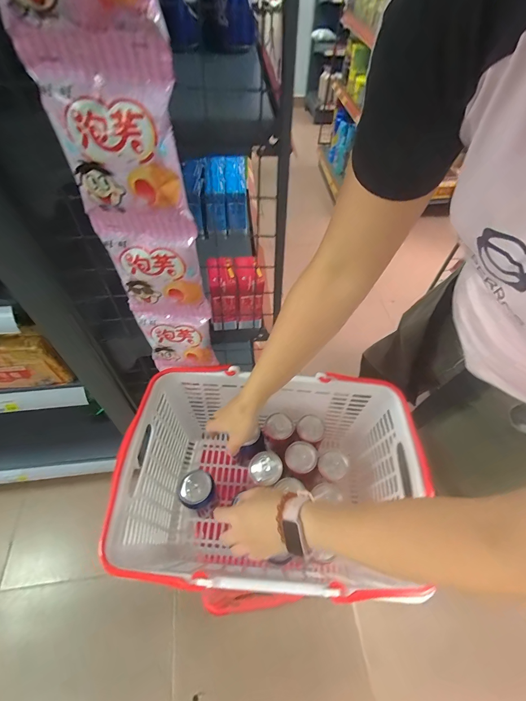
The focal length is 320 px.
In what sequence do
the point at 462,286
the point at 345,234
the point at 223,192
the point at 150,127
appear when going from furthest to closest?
the point at 223,192 → the point at 462,286 → the point at 345,234 → the point at 150,127

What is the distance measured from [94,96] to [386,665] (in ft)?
4.390

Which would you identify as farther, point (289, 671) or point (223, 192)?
point (289, 671)

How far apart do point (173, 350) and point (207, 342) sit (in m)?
0.062

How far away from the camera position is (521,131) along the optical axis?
194 millimetres

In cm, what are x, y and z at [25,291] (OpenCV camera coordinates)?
(-33.6, -8.3, 45.9)

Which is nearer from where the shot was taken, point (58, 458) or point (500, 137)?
point (500, 137)

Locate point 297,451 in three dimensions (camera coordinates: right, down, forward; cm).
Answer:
(6.0, 17.6, 56.4)

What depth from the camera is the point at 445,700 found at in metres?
0.842

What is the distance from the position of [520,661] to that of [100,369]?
4.308 ft

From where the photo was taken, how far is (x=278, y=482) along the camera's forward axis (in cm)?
53.1

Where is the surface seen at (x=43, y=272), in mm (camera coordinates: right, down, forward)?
(-296, -105, 437)

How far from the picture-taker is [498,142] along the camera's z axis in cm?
20.7

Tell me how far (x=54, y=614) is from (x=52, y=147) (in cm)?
120.3

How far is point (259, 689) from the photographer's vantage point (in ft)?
2.801

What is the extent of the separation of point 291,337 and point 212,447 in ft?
1.363

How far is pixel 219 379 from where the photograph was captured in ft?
1.903

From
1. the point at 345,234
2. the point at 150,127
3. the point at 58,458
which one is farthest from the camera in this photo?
the point at 58,458

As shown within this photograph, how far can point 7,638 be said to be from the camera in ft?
2.884

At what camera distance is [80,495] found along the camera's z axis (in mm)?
1063

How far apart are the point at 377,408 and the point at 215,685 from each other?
871 millimetres

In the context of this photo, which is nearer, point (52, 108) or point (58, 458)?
point (52, 108)

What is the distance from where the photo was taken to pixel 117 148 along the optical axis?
11.21 inches
